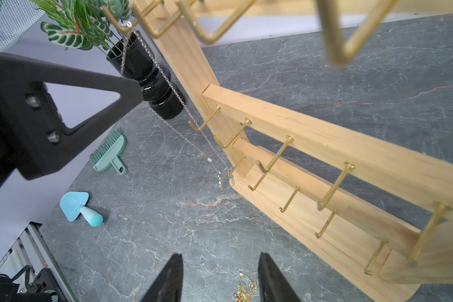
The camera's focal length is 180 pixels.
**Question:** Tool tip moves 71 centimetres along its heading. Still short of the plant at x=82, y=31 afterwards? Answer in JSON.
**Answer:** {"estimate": false}

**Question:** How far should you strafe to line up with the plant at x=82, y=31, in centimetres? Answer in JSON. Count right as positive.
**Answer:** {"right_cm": -25.7}

